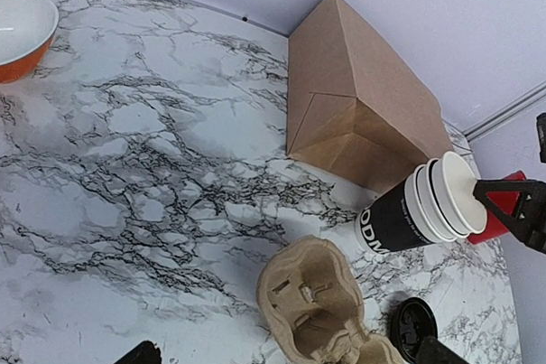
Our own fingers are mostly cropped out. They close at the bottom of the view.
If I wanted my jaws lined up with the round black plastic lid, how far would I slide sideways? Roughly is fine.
Right 17 cm.

